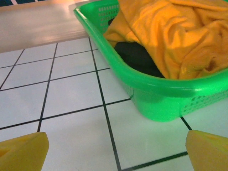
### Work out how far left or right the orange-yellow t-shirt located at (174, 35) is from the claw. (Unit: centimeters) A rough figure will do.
6 centimeters to the right to line up with the orange-yellow t-shirt located at (174, 35).

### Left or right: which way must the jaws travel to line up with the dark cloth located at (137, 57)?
For the dark cloth located at (137, 57), it's right.

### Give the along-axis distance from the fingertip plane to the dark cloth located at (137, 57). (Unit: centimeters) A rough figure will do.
Approximately 12 centimeters.

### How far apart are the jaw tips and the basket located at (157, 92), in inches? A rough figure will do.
Something like 2 inches.

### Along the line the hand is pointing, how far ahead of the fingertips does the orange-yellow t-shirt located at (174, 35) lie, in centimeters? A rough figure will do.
9 centimeters more.

